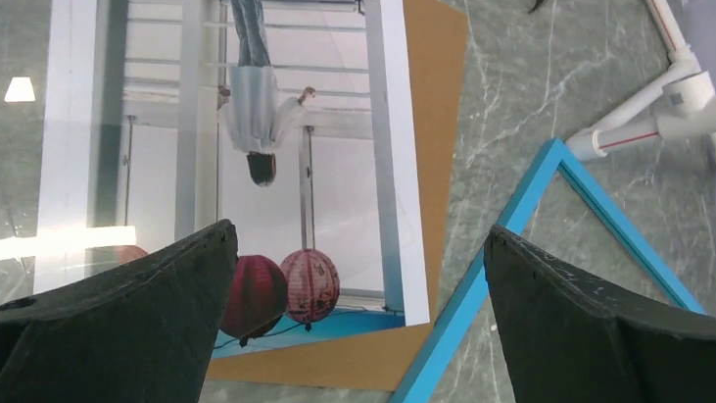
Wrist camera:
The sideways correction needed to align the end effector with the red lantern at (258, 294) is 3.4 inches to the left.
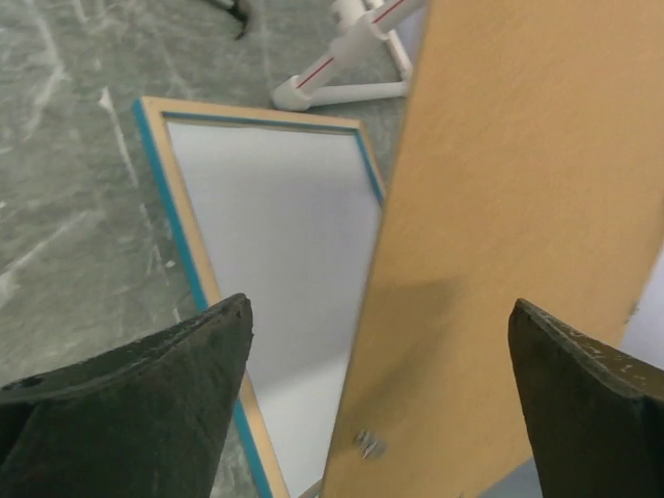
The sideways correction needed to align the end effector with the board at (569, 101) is 2.7 inches to the right.
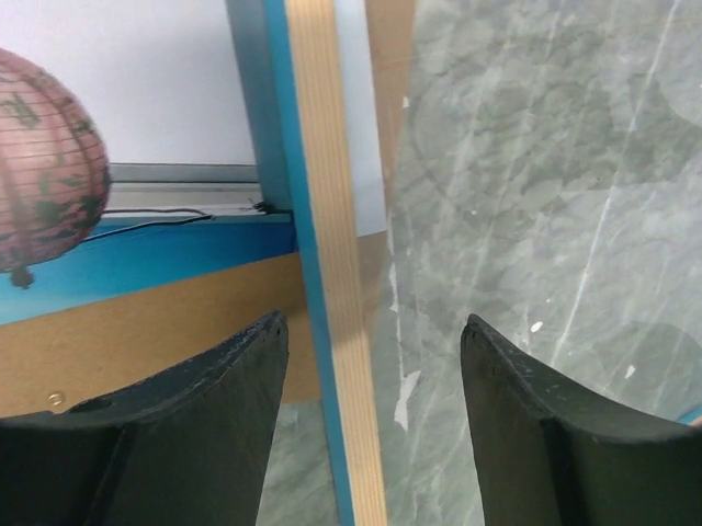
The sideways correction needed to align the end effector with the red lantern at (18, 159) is 3.8 inches to the left.
